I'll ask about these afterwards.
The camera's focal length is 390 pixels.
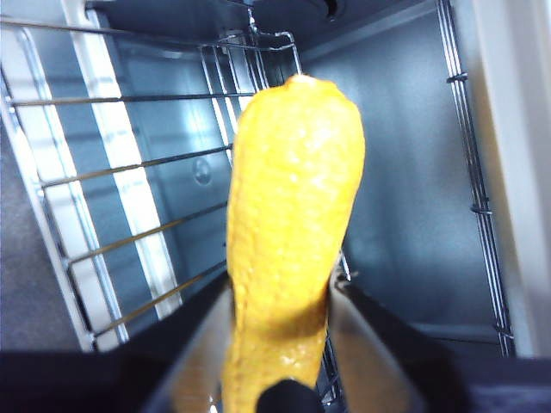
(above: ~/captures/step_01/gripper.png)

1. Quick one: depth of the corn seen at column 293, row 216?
101 mm.
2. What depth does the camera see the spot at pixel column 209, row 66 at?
275 mm.
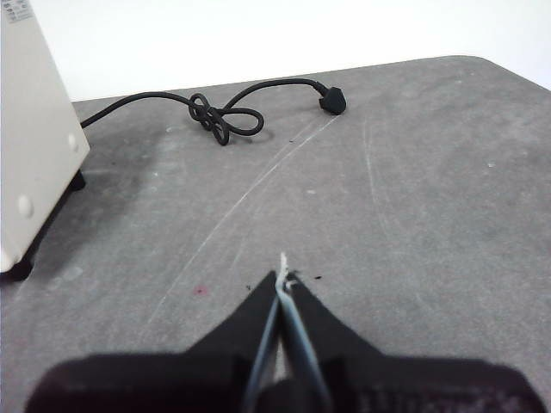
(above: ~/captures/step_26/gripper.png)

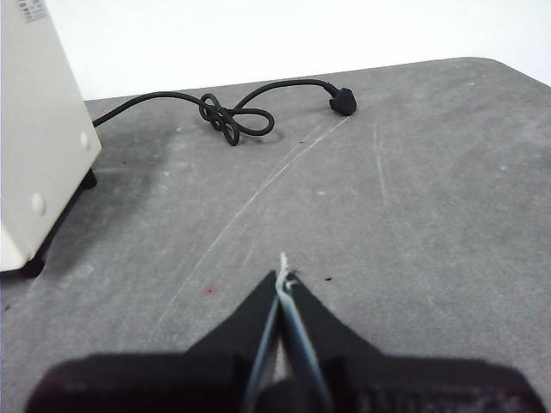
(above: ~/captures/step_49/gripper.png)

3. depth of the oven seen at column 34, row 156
312 mm.
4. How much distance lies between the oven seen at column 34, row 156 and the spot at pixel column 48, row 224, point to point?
56 mm.
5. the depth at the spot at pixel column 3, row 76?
284 mm.
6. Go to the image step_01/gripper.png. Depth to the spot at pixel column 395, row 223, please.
314 mm.
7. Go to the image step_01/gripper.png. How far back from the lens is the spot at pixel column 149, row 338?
79 mm.
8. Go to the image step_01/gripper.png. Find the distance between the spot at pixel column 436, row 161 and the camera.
289 mm.
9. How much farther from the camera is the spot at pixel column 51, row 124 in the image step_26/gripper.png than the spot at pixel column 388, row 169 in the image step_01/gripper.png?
58 mm.
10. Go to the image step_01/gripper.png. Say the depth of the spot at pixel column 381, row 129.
301 mm.
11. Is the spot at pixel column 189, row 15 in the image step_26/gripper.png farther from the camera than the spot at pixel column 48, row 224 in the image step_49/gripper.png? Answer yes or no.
Yes.
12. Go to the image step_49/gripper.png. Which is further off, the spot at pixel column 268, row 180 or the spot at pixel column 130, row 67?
The spot at pixel column 130, row 67.
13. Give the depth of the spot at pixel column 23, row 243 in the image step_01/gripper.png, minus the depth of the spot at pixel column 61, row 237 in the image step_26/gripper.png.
-189 mm.
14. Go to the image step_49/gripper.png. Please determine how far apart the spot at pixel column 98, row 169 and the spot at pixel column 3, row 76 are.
192 mm.
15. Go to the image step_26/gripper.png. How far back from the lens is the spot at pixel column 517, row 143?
417 mm.
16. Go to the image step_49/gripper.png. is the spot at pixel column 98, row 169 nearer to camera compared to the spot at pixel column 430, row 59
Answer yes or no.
Yes.
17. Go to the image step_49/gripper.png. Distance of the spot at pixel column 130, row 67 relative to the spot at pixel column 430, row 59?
529 mm.
